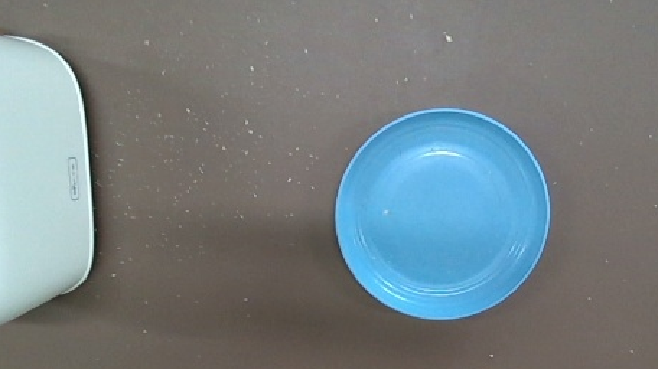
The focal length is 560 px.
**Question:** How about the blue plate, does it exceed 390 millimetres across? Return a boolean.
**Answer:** false

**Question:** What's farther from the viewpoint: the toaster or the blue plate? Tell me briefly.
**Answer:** Probably the blue plate.

